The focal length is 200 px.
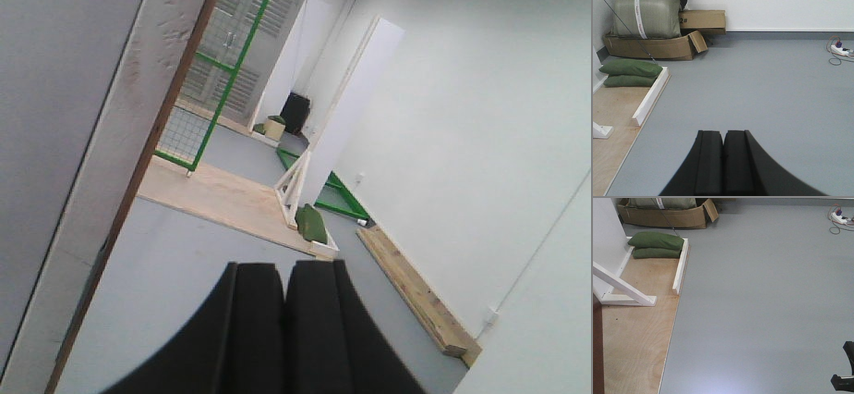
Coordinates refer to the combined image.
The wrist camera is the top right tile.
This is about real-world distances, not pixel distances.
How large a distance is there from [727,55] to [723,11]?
0.481 meters

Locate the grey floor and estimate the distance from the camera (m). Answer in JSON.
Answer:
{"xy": [764, 90], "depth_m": 1.679}

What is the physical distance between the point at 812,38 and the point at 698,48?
4.634 ft

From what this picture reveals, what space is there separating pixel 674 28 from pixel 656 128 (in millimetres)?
1043

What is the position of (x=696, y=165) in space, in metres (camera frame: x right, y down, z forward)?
(-0.014, 0.038, 0.104)

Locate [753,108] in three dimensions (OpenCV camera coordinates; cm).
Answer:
(22.5, 13.0, 150.2)

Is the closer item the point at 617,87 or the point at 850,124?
the point at 850,124

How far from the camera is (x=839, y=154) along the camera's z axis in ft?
3.836

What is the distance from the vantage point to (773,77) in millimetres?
1840

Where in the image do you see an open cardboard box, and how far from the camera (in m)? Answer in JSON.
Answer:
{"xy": [654, 45], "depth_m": 2.017}

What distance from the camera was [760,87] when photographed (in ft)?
5.617

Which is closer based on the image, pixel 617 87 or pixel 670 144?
pixel 670 144

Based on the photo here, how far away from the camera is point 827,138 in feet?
4.155

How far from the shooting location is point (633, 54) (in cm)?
214.9

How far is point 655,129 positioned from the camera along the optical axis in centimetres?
135.8

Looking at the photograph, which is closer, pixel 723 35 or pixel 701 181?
pixel 701 181

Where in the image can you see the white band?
(639,18)

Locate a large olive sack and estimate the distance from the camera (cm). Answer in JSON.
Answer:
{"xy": [654, 18], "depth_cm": 189.1}

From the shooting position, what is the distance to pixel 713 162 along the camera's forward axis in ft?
0.350

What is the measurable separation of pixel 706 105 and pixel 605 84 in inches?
35.54

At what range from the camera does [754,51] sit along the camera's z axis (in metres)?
2.275
